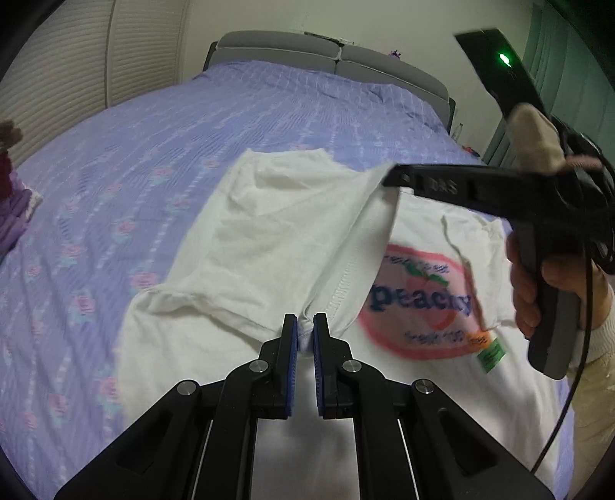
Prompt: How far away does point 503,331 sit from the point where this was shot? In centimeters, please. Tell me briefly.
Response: The estimated depth of point 503,331 from the camera is 18.6 cm.

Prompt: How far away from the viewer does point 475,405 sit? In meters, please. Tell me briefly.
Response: Seen from the camera, point 475,405 lies at a depth of 0.132 m.

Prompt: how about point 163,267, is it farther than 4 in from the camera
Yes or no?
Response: yes

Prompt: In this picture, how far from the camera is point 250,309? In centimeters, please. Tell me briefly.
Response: From where the picture was taken, point 250,309 is about 13.7 cm away.

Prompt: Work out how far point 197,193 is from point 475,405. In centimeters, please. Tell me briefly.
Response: The real-world distance between point 197,193 and point 475,405 is approximately 33.1 cm.

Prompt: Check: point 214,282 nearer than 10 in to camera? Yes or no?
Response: yes

